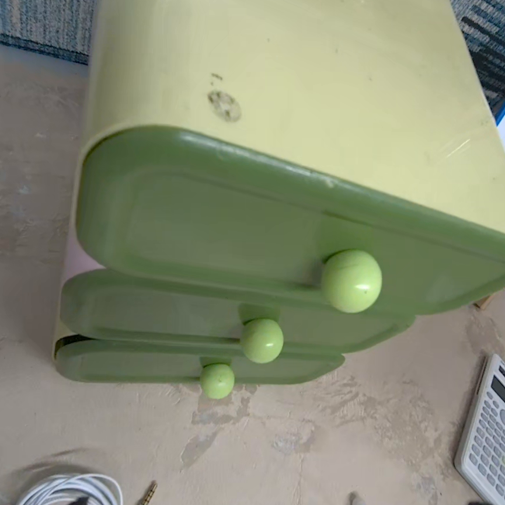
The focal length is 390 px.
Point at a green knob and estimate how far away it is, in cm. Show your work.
Location: (351, 274)
Edge pixels: (351, 250), (351, 312)
Size in the image = 312 - 250 = 62 px
Actual size ≈ 2.3 cm
Depth = focal length · actual size / size in the image = 390 · 2.3 / 62 = 14.5 cm
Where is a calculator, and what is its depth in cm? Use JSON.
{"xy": [495, 437], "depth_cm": 43.5}
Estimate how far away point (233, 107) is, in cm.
11.2
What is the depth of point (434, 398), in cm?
43.0
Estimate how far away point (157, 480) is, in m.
0.27
